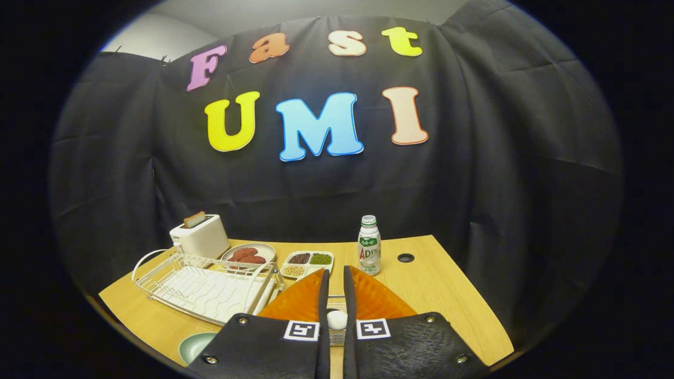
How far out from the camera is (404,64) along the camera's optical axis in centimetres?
69.6

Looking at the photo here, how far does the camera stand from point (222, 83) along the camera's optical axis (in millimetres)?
728

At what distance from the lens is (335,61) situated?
0.709m

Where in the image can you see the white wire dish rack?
[207, 289]

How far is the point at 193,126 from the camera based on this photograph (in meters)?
0.757

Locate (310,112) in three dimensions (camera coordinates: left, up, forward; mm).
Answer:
(110, 365, 754)

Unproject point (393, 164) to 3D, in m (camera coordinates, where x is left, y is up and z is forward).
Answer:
(-0.230, 0.116, 0.774)

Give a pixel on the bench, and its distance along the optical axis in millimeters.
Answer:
[442, 292], 371 millimeters

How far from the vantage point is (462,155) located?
2.363 ft

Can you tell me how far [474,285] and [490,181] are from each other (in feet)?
1.861

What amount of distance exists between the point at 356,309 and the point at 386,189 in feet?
2.426

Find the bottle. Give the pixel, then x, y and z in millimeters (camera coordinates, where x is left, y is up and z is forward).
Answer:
(369, 245), at (-79, -159, 466)

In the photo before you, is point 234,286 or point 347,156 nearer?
point 234,286

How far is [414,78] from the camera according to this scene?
0.706 meters

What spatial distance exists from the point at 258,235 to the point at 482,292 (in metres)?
1.120

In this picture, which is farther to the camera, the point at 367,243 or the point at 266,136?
the point at 266,136

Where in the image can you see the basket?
[337, 300]

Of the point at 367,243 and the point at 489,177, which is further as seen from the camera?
the point at 489,177

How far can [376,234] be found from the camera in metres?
0.466

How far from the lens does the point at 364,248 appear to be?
0.471 metres

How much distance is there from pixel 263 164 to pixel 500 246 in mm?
1092

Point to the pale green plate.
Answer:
(196, 346)
